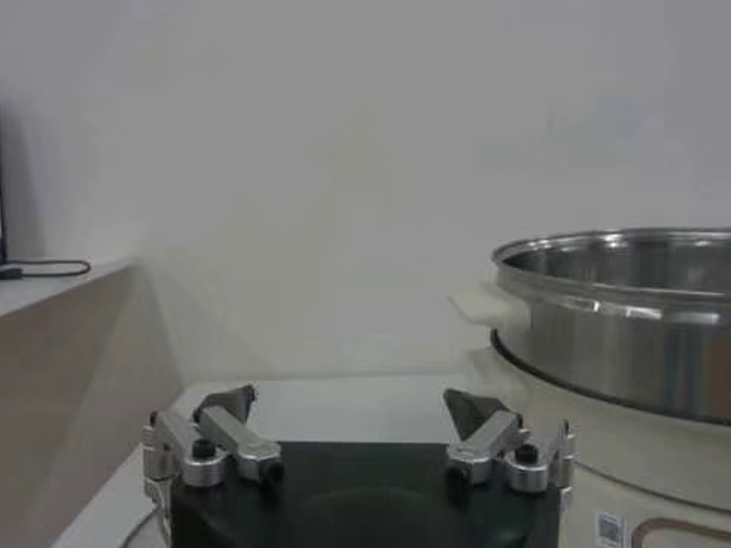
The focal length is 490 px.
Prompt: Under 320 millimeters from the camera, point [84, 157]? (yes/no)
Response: No

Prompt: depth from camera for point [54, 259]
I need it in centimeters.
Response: Depth: 67.3 centimeters.

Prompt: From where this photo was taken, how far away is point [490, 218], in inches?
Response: Estimated at 27.6 inches.

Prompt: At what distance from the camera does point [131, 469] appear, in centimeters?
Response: The depth is 54.8 centimeters.

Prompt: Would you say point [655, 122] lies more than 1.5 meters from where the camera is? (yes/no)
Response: No

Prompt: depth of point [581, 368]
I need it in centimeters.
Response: Estimated at 32.1 centimeters.

